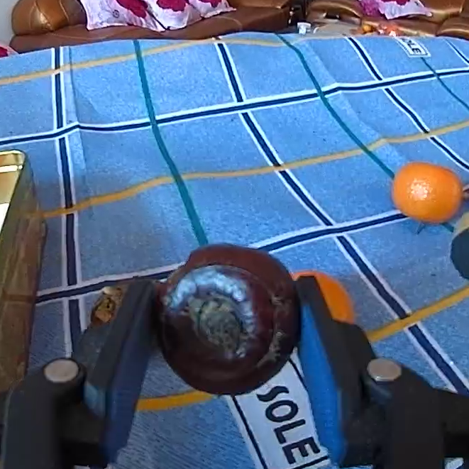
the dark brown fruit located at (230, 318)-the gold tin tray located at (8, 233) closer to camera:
the dark brown fruit
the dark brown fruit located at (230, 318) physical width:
3.5 cm
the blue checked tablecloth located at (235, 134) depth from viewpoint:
34.9 cm
